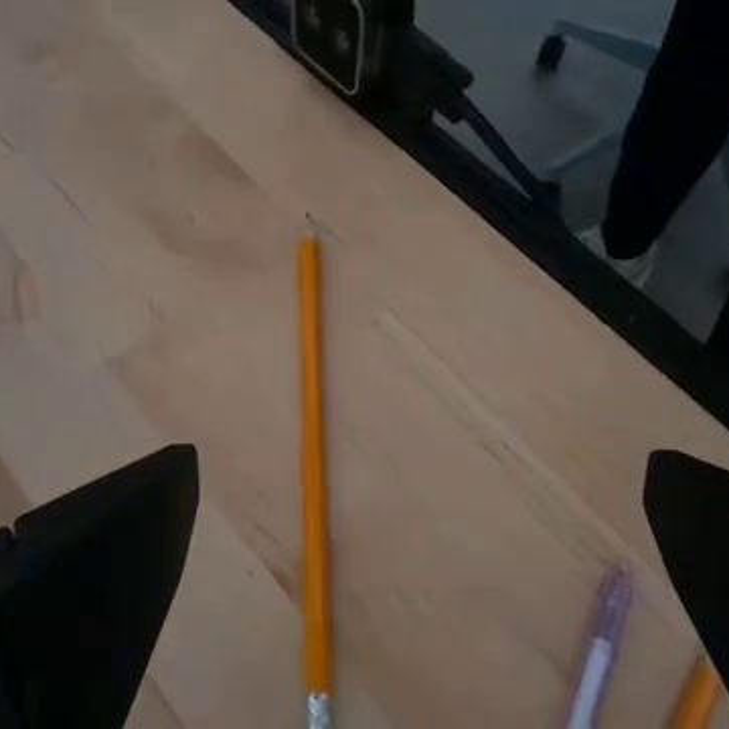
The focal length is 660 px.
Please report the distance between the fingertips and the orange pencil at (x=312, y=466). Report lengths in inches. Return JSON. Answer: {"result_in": 4.7}
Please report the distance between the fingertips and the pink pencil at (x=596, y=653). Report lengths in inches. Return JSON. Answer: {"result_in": 5.0}
